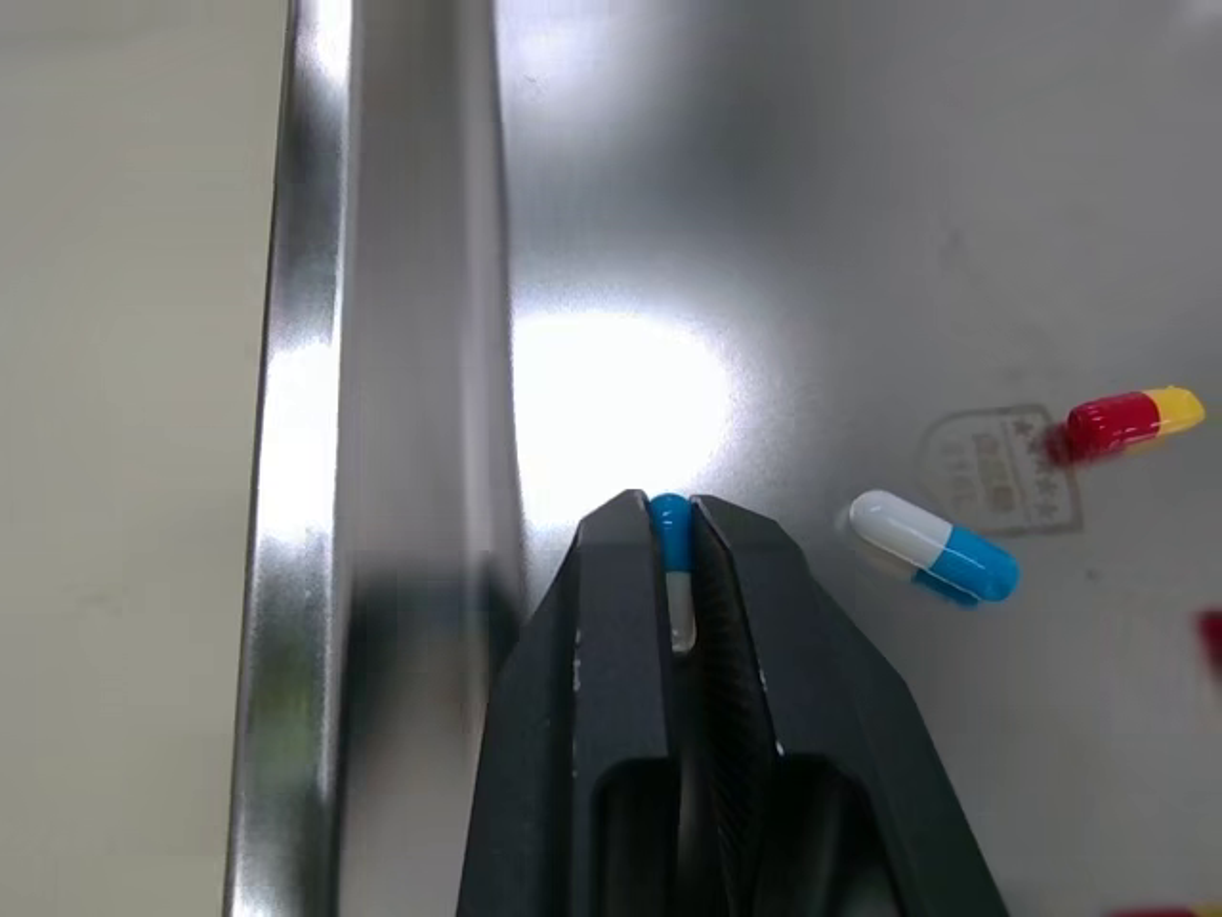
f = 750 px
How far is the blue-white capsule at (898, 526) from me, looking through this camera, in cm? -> 10.2 cm.
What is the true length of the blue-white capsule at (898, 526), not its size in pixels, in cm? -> 2.4 cm.
